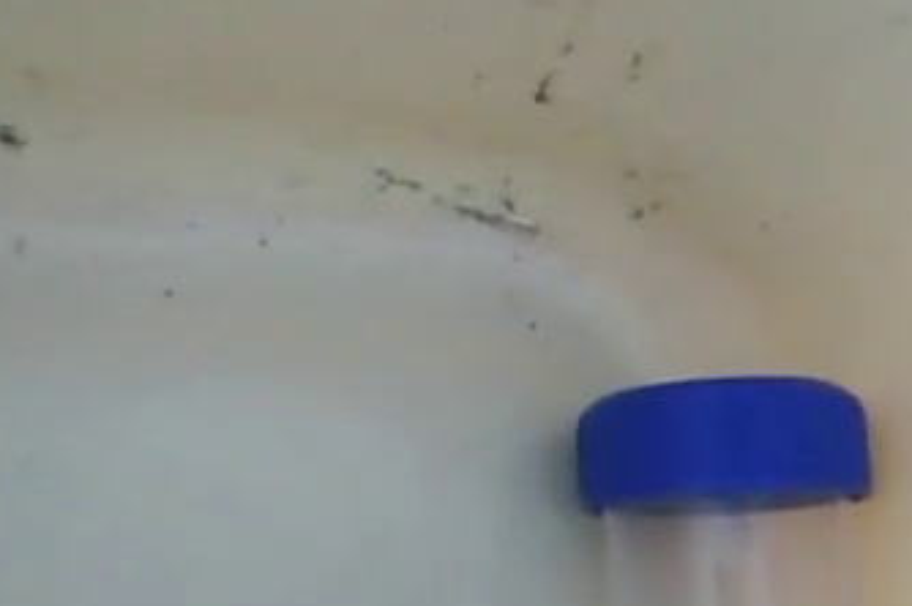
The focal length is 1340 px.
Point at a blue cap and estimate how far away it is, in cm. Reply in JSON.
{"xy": [705, 443], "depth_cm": 15.0}
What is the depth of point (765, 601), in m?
0.169
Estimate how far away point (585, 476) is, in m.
0.161
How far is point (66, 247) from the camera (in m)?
0.156
